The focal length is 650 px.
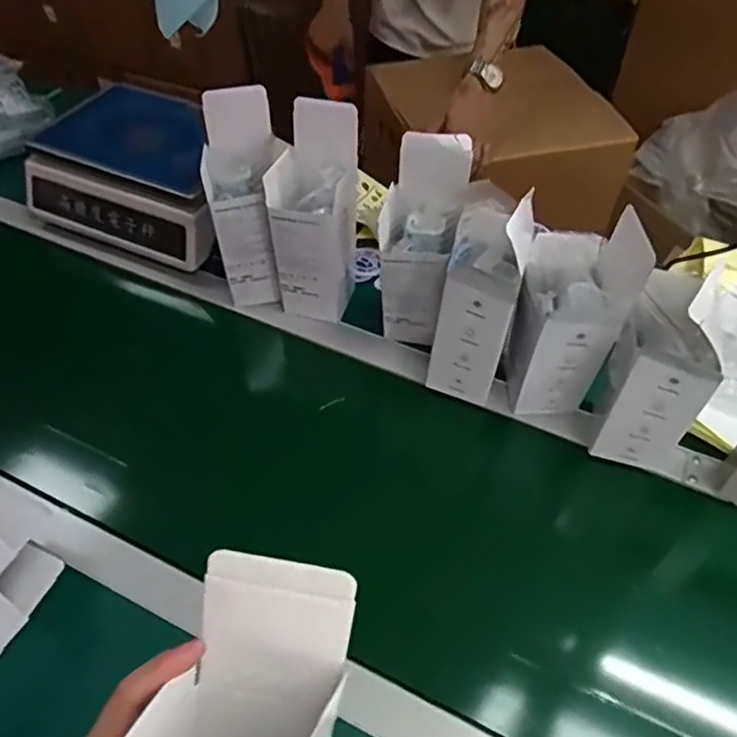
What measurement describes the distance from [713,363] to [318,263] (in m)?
0.41

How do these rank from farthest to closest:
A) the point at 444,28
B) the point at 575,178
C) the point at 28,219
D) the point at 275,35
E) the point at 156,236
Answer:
1. the point at 275,35
2. the point at 444,28
3. the point at 575,178
4. the point at 28,219
5. the point at 156,236

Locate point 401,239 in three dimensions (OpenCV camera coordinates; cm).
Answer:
(3.4, -13.3, 67.2)

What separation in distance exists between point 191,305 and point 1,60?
56.9 cm

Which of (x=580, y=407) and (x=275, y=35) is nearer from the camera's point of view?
(x=580, y=407)

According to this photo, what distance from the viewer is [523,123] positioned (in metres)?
1.11

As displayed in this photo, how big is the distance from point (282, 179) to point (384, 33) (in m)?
0.82

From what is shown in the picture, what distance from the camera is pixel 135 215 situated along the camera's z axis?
834 mm

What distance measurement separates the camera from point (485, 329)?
0.64m

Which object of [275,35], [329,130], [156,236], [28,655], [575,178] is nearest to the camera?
[28,655]

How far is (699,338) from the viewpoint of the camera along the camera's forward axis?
1.722 feet

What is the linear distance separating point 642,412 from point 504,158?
59.2 cm

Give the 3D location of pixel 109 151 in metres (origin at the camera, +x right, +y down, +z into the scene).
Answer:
(-0.370, -0.310, 0.932)

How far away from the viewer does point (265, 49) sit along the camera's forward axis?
1485 mm

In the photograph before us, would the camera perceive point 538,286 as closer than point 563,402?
Yes

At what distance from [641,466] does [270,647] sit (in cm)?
47.2

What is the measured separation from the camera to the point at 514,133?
3.602ft

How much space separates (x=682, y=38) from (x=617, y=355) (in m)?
1.31

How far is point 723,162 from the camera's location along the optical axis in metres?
1.44

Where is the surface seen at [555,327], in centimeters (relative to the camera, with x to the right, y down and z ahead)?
(17.1, -3.7, 59.5)

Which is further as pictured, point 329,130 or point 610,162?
point 610,162

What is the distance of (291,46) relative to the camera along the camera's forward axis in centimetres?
150.4

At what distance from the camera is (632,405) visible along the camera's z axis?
1.985 feet
